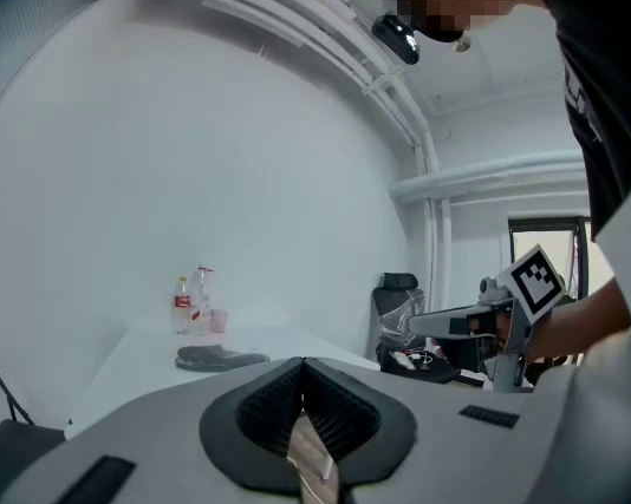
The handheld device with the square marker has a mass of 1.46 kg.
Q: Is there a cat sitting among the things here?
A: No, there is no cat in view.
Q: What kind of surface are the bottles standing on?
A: They are standing on a plain white table against a white wall.
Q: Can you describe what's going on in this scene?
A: A gripper camera looks out over a pale room where a couple of bottles and a dark, flat shoe-like item sit by the wall. On the right, a person in a dark top is holding a grey handheld device with a black-and-white square marker on it. Behind them are an office chair, pipes along the wall and ceiling, and a window.
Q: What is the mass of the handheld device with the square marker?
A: 1.46 kg
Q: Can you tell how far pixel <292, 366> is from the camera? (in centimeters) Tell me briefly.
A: From the lens, pixel <292, 366> is about 8.8 cm away.
